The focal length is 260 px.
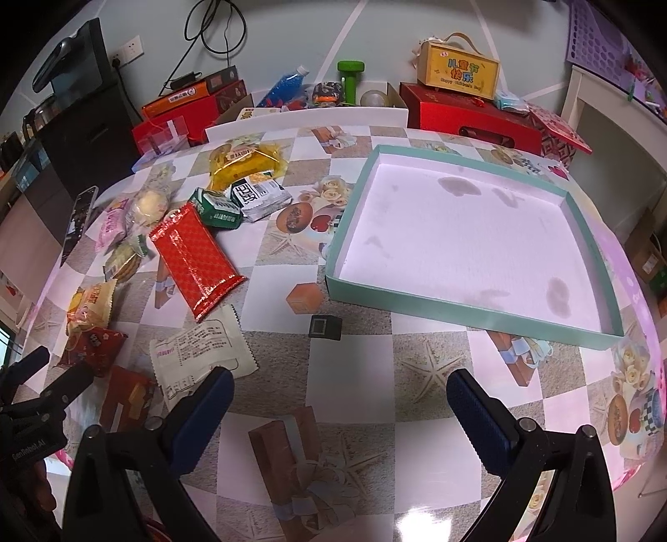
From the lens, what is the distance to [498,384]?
159 millimetres

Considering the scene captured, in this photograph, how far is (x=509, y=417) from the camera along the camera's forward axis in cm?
6.6

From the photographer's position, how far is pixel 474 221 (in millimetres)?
245

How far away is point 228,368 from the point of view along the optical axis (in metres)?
0.170

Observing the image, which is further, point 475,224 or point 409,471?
point 475,224

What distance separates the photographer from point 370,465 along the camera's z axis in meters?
0.140

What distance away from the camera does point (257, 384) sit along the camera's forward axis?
6.82 inches

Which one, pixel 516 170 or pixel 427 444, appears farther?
pixel 516 170

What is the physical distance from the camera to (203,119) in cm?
46.5

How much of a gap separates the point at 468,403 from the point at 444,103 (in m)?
0.580

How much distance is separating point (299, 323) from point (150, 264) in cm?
21.1

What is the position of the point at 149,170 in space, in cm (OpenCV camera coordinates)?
(-38.3, -25.2, 37.2)

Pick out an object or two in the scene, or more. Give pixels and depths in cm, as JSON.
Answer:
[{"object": "empty teal tray", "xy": [463, 309], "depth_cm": 16.6}, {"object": "small black square", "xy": [324, 327], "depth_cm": 19.7}, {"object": "white sachet", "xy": [200, 350], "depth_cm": 17.1}, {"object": "yellow bag", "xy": [246, 163], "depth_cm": 28.9}]

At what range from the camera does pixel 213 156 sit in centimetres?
36.0

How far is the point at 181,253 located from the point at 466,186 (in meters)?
0.339

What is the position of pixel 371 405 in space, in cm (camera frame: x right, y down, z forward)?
(2.3, 7.6, 16.3)

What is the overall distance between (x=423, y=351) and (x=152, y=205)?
1.189 feet

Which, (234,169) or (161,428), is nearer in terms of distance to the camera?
(161,428)
